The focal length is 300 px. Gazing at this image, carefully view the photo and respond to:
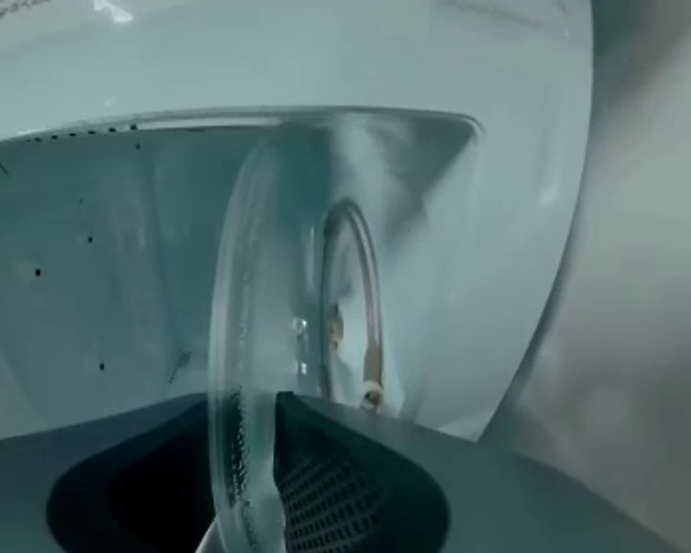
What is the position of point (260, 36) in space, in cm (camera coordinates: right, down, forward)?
(-1.2, -4.0, 4.0)

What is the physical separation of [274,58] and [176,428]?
3.48 inches

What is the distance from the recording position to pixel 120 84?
0.038m

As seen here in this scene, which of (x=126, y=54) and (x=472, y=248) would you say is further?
(x=472, y=248)

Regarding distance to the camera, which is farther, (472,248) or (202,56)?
(472,248)

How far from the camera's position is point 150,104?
0.167 feet

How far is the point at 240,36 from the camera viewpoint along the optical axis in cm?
3.9

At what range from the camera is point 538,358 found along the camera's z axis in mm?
99

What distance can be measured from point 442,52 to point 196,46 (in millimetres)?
43

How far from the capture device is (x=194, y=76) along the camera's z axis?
0.135ft

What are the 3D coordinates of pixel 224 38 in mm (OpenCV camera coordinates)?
(-19, -40, 39)

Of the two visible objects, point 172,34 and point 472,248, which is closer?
point 172,34

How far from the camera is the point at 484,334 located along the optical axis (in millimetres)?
81

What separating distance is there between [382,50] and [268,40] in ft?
0.064

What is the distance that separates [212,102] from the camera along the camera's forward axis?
5.4cm

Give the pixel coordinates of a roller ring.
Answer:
[364, 282]

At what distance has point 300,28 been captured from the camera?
41 millimetres
